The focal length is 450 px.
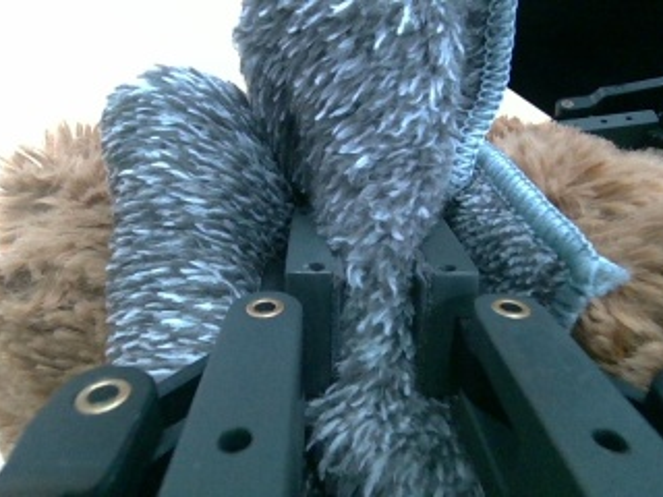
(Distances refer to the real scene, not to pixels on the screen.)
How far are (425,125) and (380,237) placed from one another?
2.4 centimetres

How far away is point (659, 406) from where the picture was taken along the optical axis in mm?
59

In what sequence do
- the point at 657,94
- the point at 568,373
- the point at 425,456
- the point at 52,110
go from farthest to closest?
1. the point at 52,110
2. the point at 657,94
3. the point at 425,456
4. the point at 568,373

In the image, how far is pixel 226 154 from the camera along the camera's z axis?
102 millimetres

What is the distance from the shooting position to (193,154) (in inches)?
3.95

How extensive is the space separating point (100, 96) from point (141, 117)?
217 millimetres

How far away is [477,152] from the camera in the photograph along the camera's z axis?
11.7 cm

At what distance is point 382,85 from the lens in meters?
0.086

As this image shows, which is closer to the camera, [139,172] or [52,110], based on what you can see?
[139,172]

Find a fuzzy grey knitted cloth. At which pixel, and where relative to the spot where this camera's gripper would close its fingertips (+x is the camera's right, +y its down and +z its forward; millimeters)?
(361, 156), offset (1, -14, -19)

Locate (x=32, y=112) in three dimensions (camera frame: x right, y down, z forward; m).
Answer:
(-0.171, -0.078, 0.256)

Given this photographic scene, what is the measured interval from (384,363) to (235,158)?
0.056 m

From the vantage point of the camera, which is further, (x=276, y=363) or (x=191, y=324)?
(x=191, y=324)

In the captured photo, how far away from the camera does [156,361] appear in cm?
8.6

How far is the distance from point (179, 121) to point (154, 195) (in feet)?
0.059

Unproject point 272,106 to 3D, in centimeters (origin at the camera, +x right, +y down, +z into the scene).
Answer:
(-1.3, -3.1, 9.9)

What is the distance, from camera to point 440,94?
8.8cm

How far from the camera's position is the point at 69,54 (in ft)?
0.970
